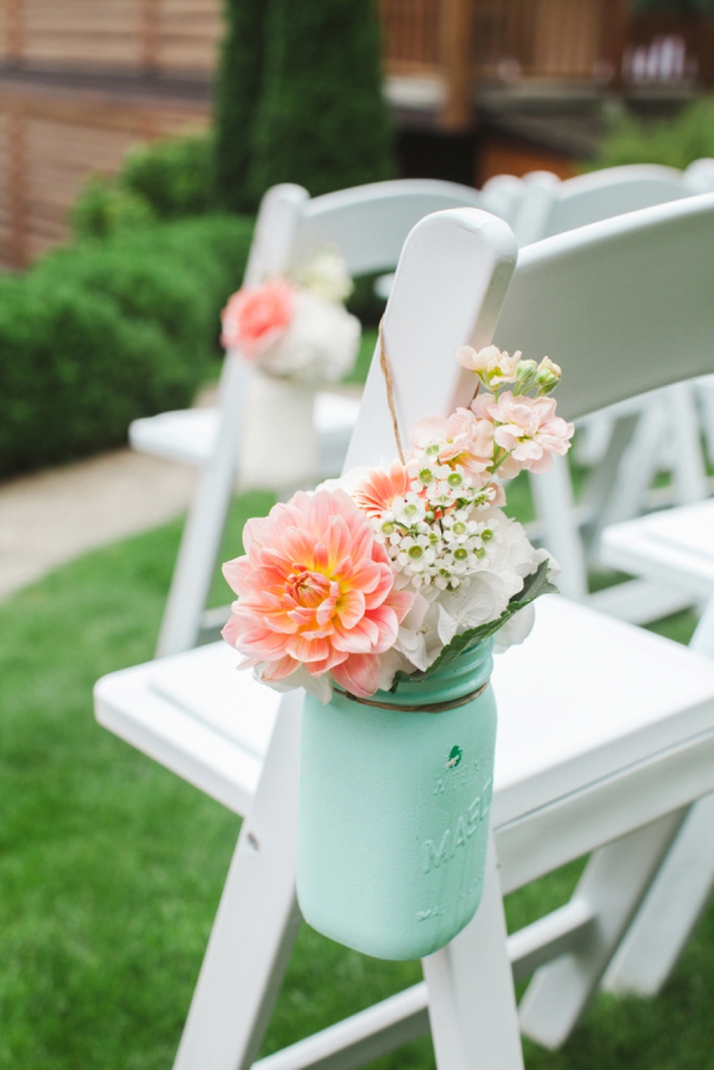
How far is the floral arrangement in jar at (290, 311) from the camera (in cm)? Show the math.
Opposite edges: (222, 324), (360, 325)
Actual size ≈ 26.6 cm
Size in the image = sqrt((360 - 222)^2 + (325 - 324)^2) = 138 px
Focal length ≈ 1110 px
Depth = focal length * actual size / size in the image = 1110 * 26.6 / 138 = 214.0 cm
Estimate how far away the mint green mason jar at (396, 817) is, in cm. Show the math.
Opposite edges: (492, 637), (324, 935)
Actual size ≈ 23.3 cm
Size in the image = sqrt((492 - 324)^2 + (935 - 637)^2) = 342 px
Depth = focal length * actual size / size in the image = 1110 * 23.3 / 342 = 75.6 cm
